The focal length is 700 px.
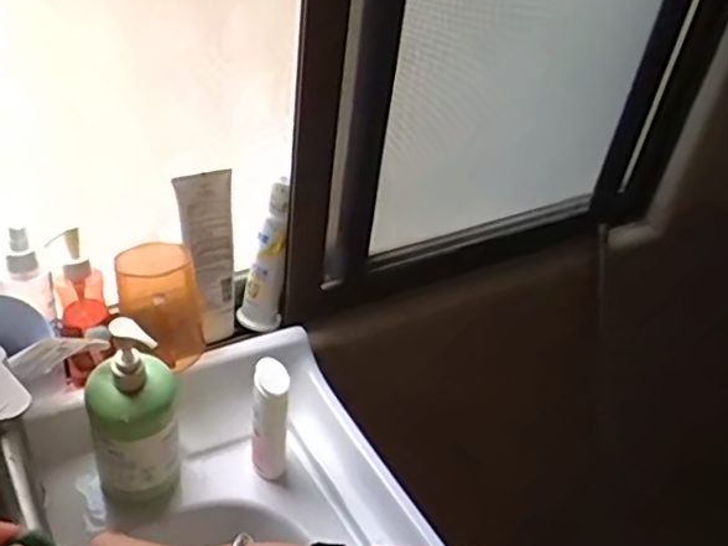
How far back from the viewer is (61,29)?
53.8cm

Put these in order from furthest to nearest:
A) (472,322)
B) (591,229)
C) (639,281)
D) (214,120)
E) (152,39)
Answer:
(639,281) > (591,229) > (472,322) > (214,120) > (152,39)

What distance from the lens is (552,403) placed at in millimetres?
937

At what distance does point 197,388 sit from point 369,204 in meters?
0.265

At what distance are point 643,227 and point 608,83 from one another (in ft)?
0.724

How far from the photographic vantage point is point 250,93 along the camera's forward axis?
63.9 centimetres

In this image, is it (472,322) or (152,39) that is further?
(472,322)

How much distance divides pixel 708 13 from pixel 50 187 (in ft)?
2.580

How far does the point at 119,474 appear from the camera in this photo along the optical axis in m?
0.581

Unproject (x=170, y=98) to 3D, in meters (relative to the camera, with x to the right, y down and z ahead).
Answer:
(-0.175, -0.157, 0.610)

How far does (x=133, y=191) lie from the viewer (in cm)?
63.8

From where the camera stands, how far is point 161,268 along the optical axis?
642 mm

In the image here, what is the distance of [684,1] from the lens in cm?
86.7

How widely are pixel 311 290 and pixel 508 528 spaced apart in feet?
1.456

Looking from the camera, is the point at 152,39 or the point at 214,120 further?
the point at 214,120

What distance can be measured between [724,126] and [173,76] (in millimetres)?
833

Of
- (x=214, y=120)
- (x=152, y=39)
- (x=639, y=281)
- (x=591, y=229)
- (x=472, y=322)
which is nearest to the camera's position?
(x=152, y=39)

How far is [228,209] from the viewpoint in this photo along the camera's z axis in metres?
0.689

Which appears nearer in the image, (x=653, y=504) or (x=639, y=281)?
(x=653, y=504)

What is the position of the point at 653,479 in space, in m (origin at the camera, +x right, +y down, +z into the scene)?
(0.352, 0.256, 0.937)

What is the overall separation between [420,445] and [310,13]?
2.018 ft

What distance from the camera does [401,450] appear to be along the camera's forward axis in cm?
97.8

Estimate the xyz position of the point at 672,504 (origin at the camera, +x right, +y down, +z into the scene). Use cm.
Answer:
(37.4, 28.5, 93.6)
